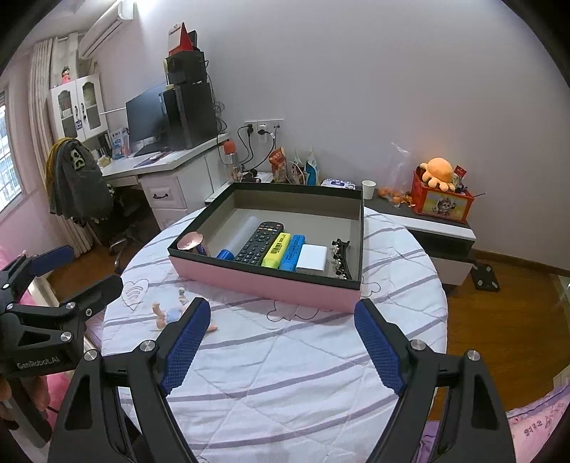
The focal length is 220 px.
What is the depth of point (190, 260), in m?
0.304
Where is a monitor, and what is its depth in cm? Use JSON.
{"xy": [145, 116], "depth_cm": 115.6}
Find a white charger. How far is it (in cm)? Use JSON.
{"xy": [311, 263], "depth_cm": 30.5}
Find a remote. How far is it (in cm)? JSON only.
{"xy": [258, 245], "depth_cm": 35.6}
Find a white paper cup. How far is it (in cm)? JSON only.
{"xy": [369, 185], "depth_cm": 105.2}
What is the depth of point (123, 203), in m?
1.233
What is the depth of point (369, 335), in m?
0.092
